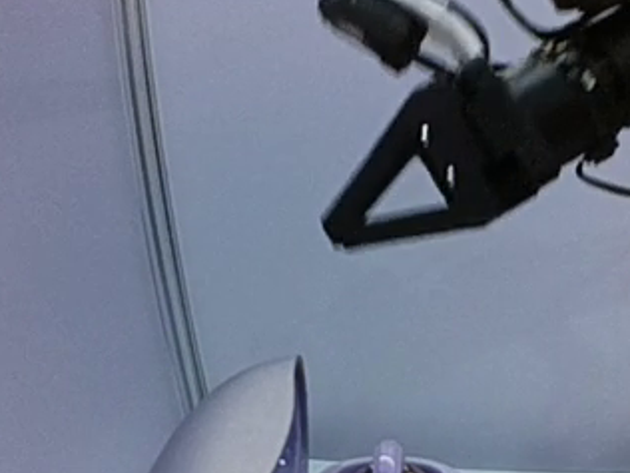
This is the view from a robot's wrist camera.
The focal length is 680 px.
Say how far the point at 70,88 is from the point at 200,64. [inches] Roughly is fine. Reply in plain English. In the real scene, the point at 70,88 and the point at 200,64 are separated by 7 inches, point to point.
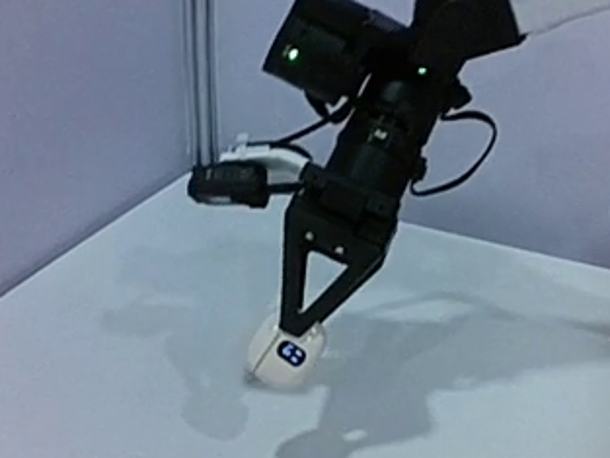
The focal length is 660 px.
Say how far the white case at pixel 283,353 is from the point at 76,293. [inches] Roughly is fine. Reply in plain English. In the real scene, the white case at pixel 283,353 and the point at 76,293 are separated by 13 inches, point to point.
